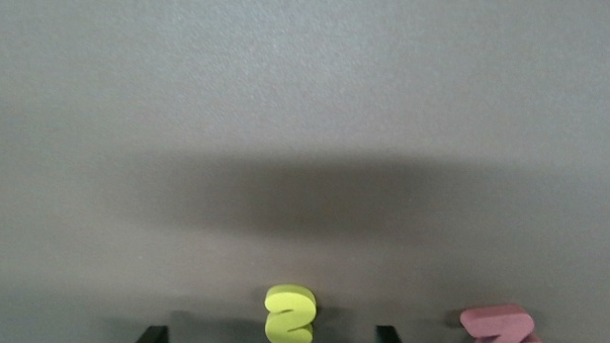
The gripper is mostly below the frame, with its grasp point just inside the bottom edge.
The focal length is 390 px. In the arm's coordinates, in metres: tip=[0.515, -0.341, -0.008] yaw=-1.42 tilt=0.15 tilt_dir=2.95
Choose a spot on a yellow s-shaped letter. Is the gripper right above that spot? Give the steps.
Yellow s-shaped letter: at (290, 317)
Where the gripper would land: (271, 337)
Offset right in the image ≈ 0.008 m
Offset up in the image ≈ 0.014 m
Image right, in the arm's axes = (cos(yaw), sin(yaw)) = (cos(-1.42), sin(-1.42)) = (0.150, -0.989)
Image up, in the arm's axes = (-sin(yaw), cos(yaw)) = (0.989, 0.150)
Move = offset right * image right + offset up * image up = 0.008 * (0.150, -0.989) + 0.014 * (0.989, 0.150) = (0.015, -0.006) m
Goal = tip + move = (0.515, -0.341) + (0.015, -0.006) = (0.530, -0.347) m
Length of the move = sqrt(0.015^2 + (-0.006)^2) = 0.016 m
Lined up (within 0.02 m)? 0.016 < 0.02, so yes
